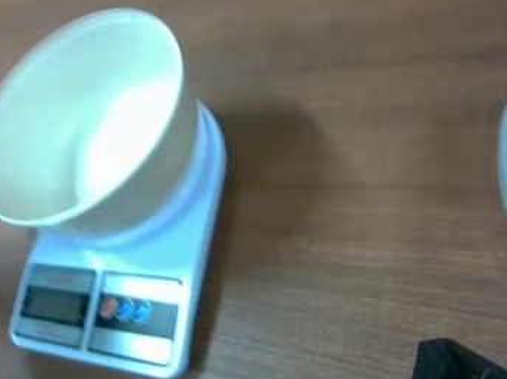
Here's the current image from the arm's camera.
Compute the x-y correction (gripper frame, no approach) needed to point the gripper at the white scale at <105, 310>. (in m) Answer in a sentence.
To center the white scale at <105, 310> on the tool axis, the gripper moves 0.065 m to the left and 0.145 m down.
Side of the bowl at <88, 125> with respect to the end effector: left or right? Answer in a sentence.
To center on the bowl at <88, 125>, the arm must translate left.
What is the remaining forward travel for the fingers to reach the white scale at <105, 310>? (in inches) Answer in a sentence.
Moving straight along its axis, the tool tip reaches the level of the white scale at <105, 310> after 7.6 in.
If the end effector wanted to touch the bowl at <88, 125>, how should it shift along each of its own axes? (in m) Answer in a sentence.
Measured from the fingertips in the tool frame, the bowl at <88, 125> lies 0.089 m to the left, 0.045 m down and 0.300 m forward.
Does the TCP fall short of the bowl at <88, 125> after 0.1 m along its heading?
Yep.
